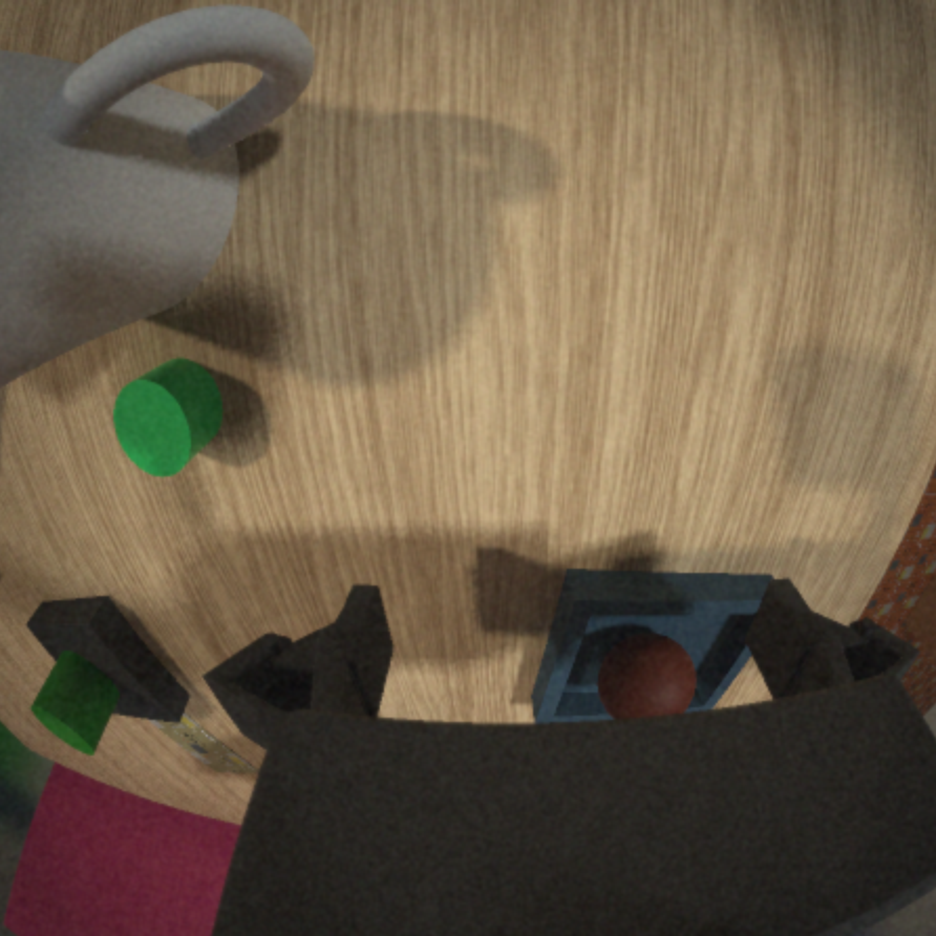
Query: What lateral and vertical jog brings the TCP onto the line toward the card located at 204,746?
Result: 237 mm to the left and 173 mm down
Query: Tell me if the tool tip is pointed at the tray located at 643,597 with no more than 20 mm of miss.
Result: no
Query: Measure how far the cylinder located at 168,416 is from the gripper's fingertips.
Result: approximately 127 mm
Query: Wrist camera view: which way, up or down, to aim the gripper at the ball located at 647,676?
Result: down
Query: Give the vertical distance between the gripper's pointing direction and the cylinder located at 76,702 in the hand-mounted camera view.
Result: 63 mm down
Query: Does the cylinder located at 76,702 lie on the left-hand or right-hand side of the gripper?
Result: left
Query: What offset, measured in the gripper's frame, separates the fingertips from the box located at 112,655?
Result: 214 mm to the left, 50 mm down and 8 mm forward
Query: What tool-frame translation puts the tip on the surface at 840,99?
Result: 82 mm to the right, 156 mm up and 38 mm forward
